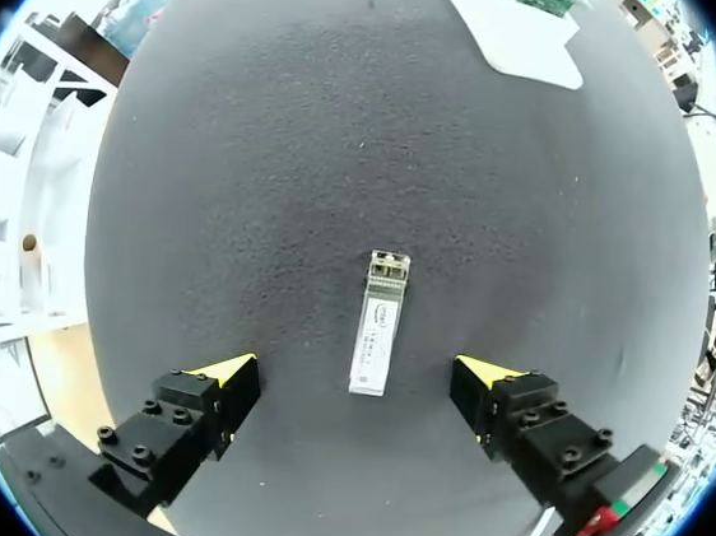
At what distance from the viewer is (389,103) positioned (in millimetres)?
105

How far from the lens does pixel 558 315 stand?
106 millimetres

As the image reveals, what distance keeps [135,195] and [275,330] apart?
0.358 feet

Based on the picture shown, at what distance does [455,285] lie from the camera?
10.6 cm

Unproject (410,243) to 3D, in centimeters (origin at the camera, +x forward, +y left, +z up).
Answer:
(10.6, -2.1, 1.0)

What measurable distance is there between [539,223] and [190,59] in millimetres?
221

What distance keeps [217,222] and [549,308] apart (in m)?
0.16

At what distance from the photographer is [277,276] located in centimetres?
10.6

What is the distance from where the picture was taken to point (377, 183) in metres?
0.11

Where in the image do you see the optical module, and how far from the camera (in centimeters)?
[377,325], 9.9 centimeters

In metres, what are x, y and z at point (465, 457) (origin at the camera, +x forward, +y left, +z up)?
(0.107, -0.057, -0.101)

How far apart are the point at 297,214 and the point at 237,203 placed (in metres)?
0.03

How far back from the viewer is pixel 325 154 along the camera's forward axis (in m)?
0.10

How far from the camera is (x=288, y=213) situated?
0.347 ft

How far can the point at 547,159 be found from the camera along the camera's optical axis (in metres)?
0.10
